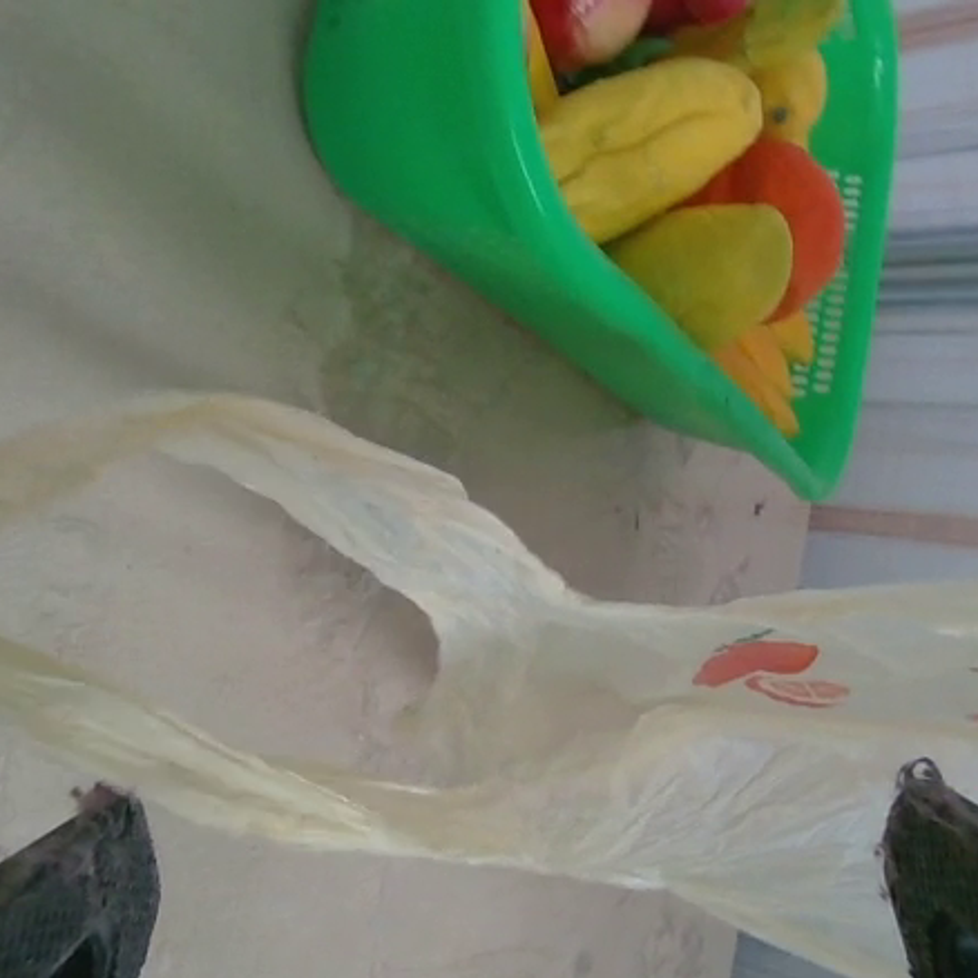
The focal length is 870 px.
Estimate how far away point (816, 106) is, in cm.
37.5
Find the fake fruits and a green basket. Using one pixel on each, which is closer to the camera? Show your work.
Fake fruits: at (679, 157), depth: about 28.4 cm
Green basket: at (447, 179), depth: about 22.4 cm
Comparison: 22.4 < 28.4
Closer: green basket
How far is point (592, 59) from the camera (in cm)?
30.5
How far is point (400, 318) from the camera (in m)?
0.31
